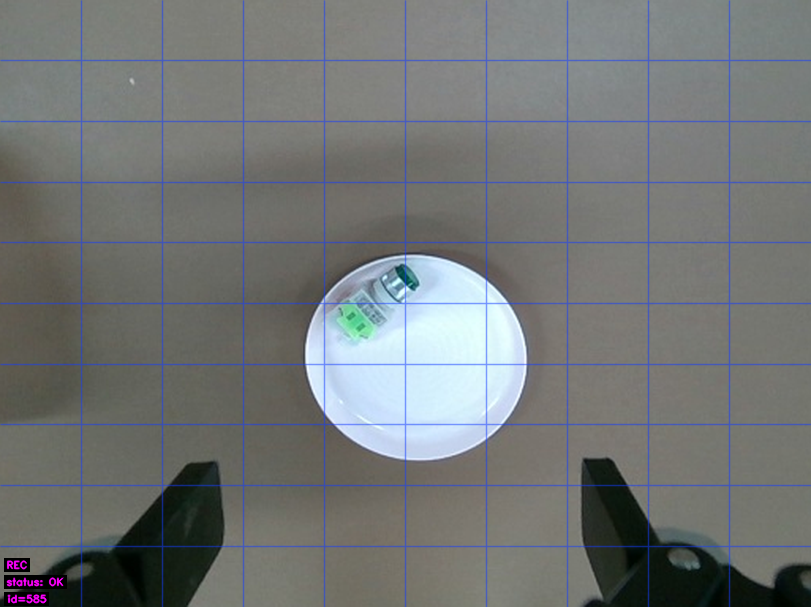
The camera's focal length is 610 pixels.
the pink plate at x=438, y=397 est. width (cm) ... 18.6
